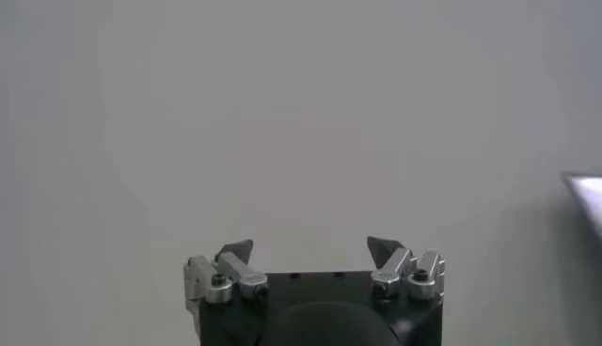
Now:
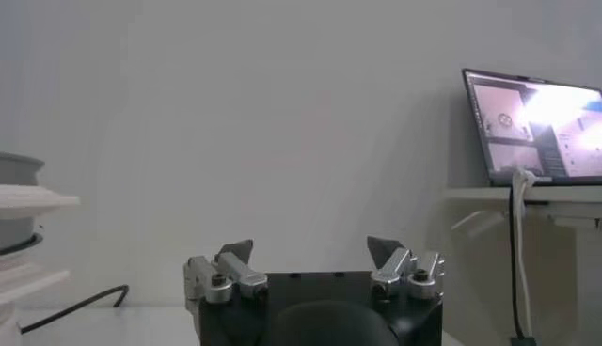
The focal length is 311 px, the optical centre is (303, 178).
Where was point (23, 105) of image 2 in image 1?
[31, 240]
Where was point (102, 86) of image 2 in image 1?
[123, 214]
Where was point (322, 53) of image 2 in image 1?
[382, 161]
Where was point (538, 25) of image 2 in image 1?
out of view
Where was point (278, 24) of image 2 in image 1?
[330, 132]
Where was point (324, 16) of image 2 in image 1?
[383, 119]
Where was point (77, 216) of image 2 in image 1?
out of view
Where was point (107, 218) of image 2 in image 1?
out of view
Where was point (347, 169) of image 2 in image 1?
hidden
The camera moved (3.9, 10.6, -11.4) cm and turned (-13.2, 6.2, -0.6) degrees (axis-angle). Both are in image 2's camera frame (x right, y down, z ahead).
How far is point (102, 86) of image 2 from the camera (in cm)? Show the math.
In image 1: (123, 214)
Lens distortion: small
With the camera's turn undone = (123, 214) rotated by (13.2, -6.2, 0.6) degrees = (75, 140)
Disparity in y = 140 - 86 = 54 px
Pixels from centre = 140 - 178 = -38 px
Depth = (focal length * move down - pixels from centre * move ahead) / disparity = (311 * 10.6 - (-38) * (-11.4)) / 54 = (3296.6 - 433.2) / 54 = 2863.4 / 54 = 53.0 cm
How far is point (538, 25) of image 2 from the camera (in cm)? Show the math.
In image 1: out of view, so can't triangulate
Depth: about 76.0 cm
